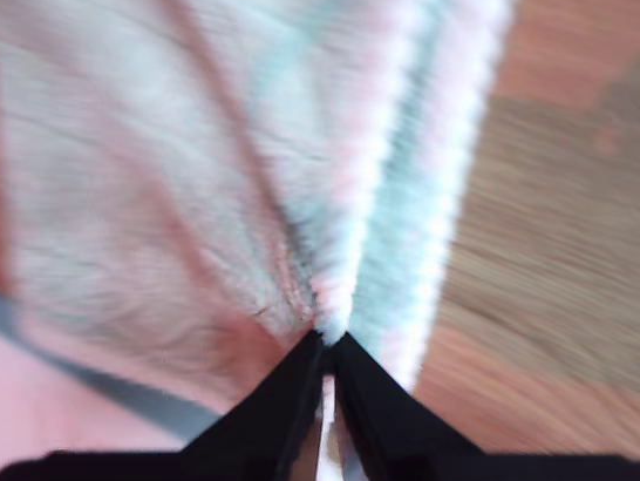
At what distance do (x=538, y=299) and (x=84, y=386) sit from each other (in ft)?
0.674

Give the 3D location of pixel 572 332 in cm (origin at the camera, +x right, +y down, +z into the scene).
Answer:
(6.1, 2.2, 12.8)

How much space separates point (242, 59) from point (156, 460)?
10.0cm

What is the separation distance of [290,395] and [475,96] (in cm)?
7.2

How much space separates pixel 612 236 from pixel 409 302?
0.166 ft

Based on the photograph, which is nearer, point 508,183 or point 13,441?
point 508,183

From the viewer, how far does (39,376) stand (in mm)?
260

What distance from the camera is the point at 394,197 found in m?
0.129

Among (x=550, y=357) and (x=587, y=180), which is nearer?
(x=587, y=180)

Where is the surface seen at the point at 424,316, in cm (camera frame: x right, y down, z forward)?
(2.8, 2.1, 14.4)

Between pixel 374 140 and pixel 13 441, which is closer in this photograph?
pixel 374 140

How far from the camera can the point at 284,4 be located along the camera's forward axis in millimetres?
120

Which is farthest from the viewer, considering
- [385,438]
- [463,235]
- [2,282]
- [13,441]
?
[13,441]

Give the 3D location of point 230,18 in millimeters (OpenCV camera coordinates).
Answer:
(-22, -54, 128)

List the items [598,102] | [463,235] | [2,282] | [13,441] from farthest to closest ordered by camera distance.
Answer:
[13,441], [2,282], [463,235], [598,102]

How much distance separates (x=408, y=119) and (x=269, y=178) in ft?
0.132

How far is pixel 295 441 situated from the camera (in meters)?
0.087

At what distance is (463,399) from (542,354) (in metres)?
0.028

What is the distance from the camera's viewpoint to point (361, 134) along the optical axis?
0.409 ft

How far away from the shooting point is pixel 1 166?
7.91 inches

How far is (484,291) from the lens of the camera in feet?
0.439

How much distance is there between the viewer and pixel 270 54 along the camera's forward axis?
127mm

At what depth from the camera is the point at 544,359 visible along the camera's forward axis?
0.442 ft
